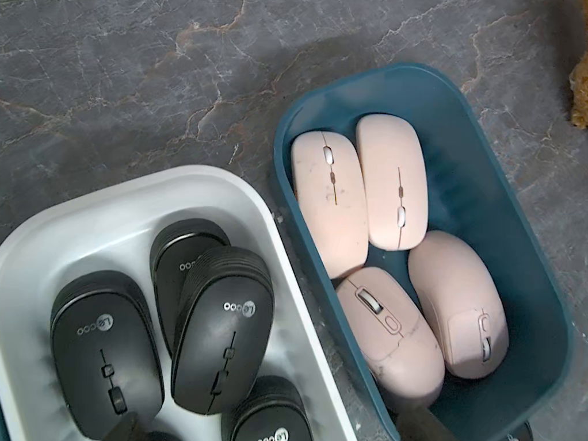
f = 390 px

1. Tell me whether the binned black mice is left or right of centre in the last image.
left
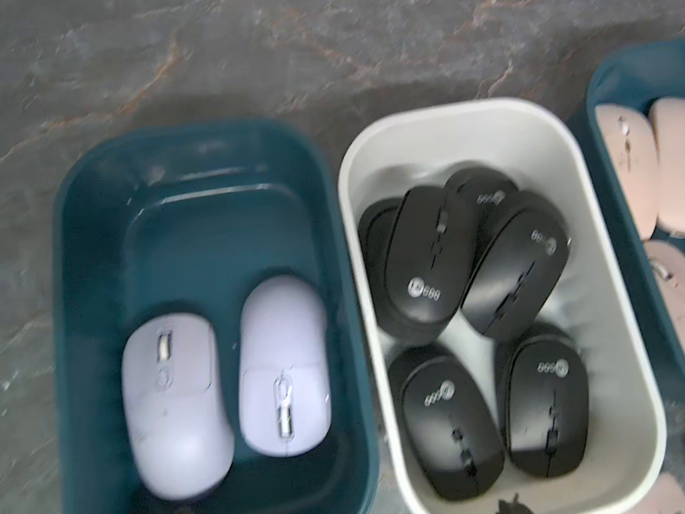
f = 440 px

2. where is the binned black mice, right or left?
right
